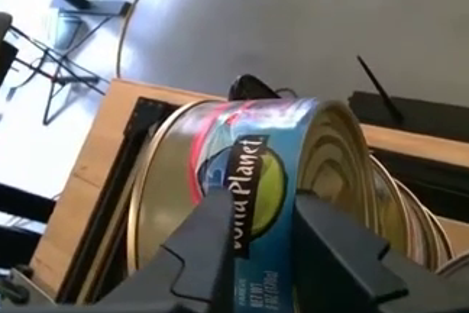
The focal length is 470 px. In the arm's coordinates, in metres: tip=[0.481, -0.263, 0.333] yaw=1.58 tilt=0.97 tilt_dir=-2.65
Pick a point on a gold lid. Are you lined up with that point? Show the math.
Gold lid: at (339, 177)
Where the gripper would land, going straight down: (267, 208)
Offset right in the image ≈ 0.011 m
Offset up in the image ≈ 0.011 m
Image right, in the arm's axes = (cos(yaw), sin(yaw)) = (cos(1.58), sin(1.58)) = (-0.009, 1.000)
Image up, in the arm's axes = (-sin(yaw), cos(yaw)) = (-1.000, -0.009)
Move = offset right × image right + offset up × image up = 0.011 × (-0.009, 1.000) + 0.011 × (-1.000, -0.009) = (-0.011, 0.011) m
New position = tip + move = (0.481, -0.263) + (-0.011, 0.011) = (0.470, -0.252) m
Distance to move = √((-0.011)² + 0.011²) = 0.016 m
Lined up (within 0.02 m)? 0.016 < 0.02, so yes
